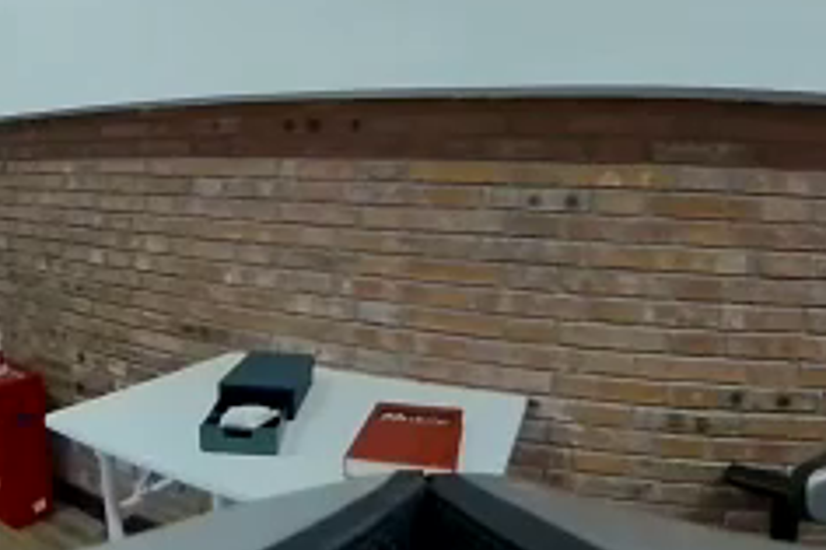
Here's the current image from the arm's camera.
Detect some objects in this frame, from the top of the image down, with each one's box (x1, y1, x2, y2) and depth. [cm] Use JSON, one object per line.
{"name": "dark box", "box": [217, 354, 315, 420], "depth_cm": 98.3}
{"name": "red book", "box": [343, 403, 462, 476], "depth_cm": 84.8}

